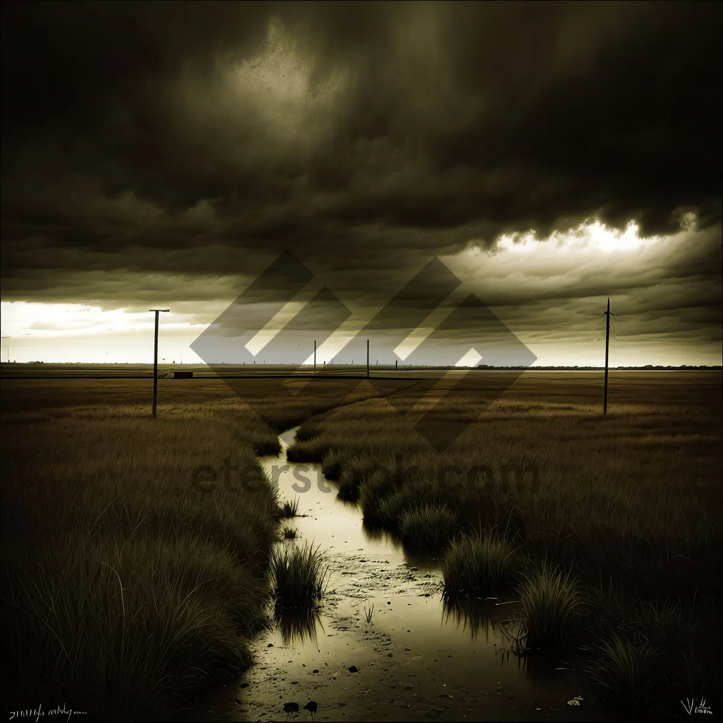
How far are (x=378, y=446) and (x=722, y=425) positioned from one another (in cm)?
2314

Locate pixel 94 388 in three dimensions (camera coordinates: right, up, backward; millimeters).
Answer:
(-39230, -3945, -72438)

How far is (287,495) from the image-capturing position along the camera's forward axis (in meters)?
14.5

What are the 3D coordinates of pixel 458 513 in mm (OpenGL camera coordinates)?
(2168, -3398, -11039)

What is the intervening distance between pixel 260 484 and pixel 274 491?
2.11 feet

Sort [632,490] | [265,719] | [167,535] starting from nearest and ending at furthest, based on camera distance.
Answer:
[265,719] → [167,535] → [632,490]

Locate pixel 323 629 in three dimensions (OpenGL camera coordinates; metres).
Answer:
(-0.48, -3.45, -6.34)

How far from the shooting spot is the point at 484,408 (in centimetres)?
4344

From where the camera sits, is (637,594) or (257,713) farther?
(637,594)

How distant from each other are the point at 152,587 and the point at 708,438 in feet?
84.5

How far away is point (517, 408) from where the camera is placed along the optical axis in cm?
4338

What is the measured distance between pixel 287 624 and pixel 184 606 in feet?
5.77

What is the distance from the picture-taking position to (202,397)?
54.3 m

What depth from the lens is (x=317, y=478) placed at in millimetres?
17625

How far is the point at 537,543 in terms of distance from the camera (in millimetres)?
8695

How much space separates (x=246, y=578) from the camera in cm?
718

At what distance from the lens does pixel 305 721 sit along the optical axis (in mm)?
4438

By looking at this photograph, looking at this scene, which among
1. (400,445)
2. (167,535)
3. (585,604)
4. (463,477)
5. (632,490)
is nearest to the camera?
(585,604)

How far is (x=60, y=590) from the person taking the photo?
16.1ft

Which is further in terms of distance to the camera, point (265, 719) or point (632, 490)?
point (632, 490)

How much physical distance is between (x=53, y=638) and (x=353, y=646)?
3195mm

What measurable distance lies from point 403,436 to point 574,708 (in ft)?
59.8

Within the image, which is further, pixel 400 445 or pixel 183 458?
pixel 400 445
